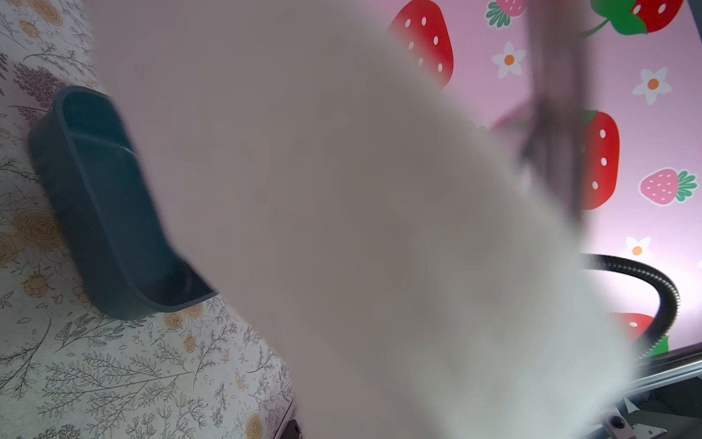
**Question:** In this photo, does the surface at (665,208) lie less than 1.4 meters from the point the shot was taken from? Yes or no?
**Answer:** Yes.

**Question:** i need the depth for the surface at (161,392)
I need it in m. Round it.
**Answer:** 0.33

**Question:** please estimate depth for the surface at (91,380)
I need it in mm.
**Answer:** 271

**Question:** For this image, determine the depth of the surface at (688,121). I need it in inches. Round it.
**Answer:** 22

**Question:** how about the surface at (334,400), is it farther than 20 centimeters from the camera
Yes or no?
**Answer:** No.

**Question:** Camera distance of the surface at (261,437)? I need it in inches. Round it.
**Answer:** 17

